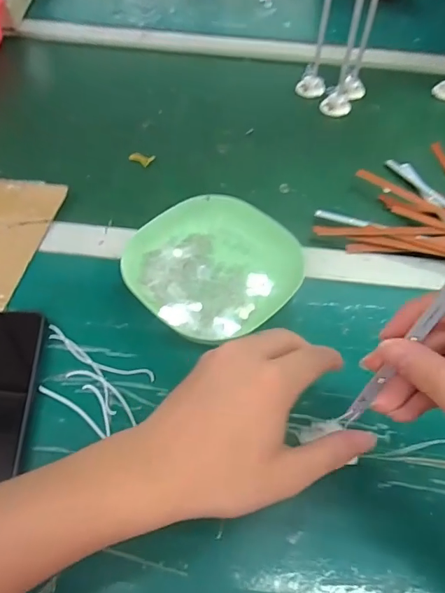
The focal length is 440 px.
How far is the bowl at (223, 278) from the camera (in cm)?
39.5
